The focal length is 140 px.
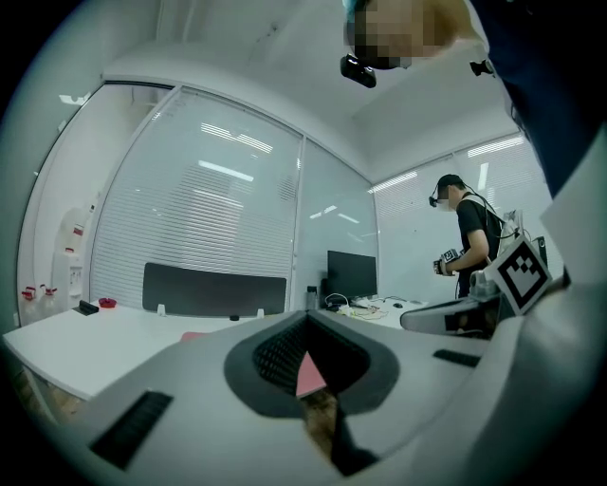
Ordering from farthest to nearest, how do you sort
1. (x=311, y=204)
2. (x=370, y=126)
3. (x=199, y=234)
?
(x=370, y=126) → (x=311, y=204) → (x=199, y=234)

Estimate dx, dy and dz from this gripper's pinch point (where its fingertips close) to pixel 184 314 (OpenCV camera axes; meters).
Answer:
(-0.627, 0.324, 0.455)

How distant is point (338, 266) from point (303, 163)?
3.251 ft

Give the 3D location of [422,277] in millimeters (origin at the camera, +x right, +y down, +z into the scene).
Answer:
(1347, 405, 1325)

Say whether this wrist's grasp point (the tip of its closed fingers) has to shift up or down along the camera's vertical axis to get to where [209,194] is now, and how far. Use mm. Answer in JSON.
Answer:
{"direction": "up", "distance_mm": 350}

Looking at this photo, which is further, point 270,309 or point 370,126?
point 370,126

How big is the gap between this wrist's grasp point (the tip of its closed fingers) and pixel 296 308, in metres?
0.981

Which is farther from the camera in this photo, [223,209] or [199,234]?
[223,209]

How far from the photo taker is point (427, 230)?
1.366m

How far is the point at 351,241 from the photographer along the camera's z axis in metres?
1.497

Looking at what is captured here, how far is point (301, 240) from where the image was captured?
43.65 inches

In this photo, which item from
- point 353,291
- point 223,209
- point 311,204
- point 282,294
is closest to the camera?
point 223,209

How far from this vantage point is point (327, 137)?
161.0cm

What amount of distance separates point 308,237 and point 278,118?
122.9cm

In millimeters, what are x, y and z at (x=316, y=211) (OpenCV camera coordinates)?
(111, -276, 1254)

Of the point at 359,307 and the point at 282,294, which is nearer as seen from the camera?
the point at 282,294

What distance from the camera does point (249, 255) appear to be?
34.06 inches

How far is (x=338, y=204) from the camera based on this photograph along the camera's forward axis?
146.0 cm

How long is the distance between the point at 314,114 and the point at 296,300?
2245 mm

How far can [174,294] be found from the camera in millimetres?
554

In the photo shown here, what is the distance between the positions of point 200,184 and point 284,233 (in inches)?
25.40

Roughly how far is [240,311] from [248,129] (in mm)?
1366

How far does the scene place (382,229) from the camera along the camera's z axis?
1842 mm

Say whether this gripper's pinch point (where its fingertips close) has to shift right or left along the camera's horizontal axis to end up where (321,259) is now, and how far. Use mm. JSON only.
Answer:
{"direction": "right", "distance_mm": 147}

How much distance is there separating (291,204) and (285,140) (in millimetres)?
669

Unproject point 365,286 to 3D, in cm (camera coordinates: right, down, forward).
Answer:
(56.4, 40.4, 121.5)

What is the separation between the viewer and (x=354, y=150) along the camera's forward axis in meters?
1.954
